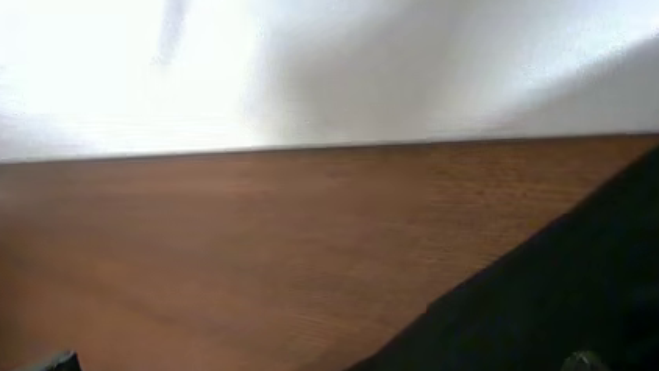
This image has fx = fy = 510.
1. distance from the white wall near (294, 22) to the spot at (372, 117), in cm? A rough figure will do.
~7 cm
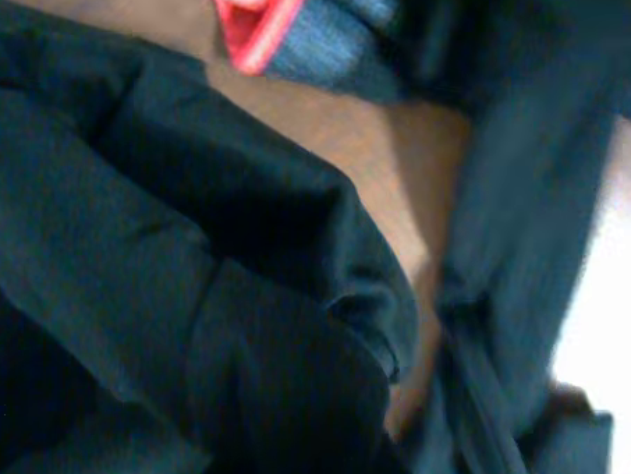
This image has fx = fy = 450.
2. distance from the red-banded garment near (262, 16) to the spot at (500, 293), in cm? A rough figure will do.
~19 cm
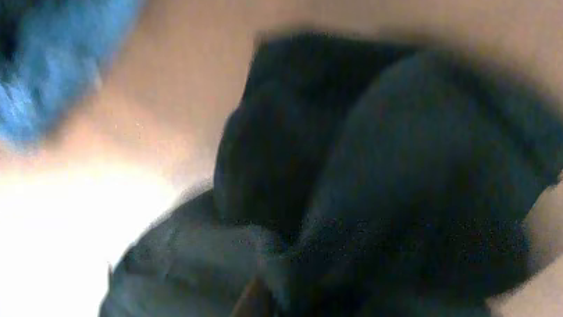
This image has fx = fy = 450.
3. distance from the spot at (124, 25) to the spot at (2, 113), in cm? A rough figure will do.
~18 cm
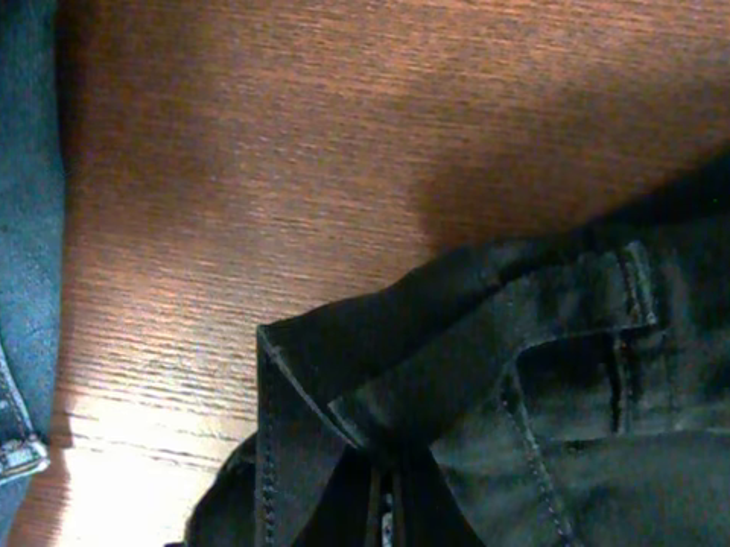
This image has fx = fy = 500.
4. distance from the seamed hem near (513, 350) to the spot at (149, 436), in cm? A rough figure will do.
~11 cm
